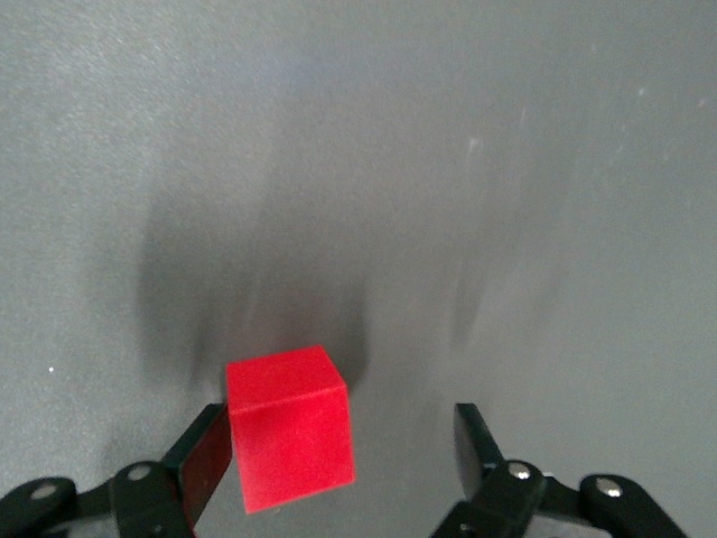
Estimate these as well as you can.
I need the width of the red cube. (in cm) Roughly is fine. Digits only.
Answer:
3
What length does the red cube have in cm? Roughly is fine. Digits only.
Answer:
4
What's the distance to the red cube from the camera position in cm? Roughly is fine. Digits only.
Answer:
12
